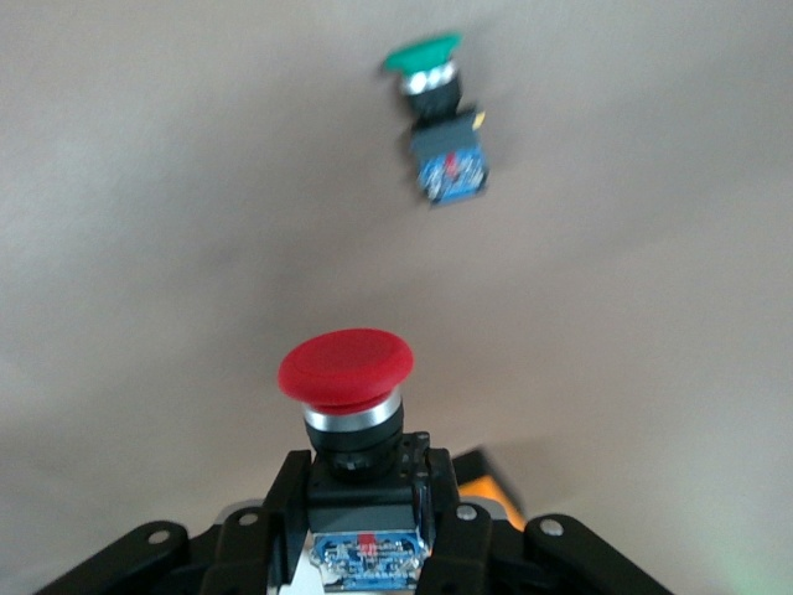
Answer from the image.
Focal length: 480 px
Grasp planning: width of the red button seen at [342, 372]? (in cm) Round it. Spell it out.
Four centimetres
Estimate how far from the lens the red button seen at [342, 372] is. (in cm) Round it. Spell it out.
Fourteen centimetres
